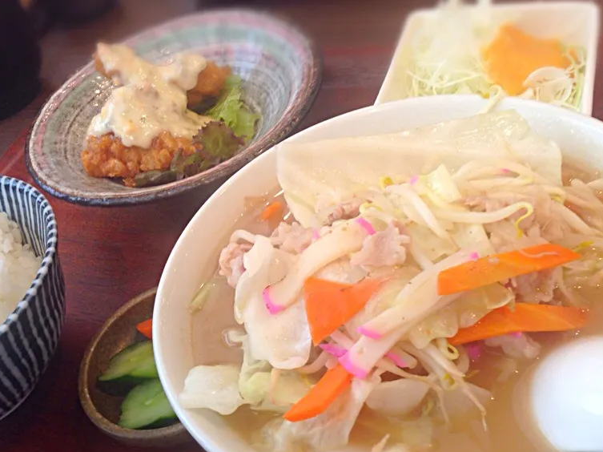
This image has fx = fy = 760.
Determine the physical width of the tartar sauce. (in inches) About 2.0 inches.
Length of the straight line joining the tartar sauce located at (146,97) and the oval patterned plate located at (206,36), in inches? About 3.2 inches.
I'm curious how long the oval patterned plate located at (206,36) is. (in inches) About 7.4 inches.
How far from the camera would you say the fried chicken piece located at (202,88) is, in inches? About 18.7 inches.
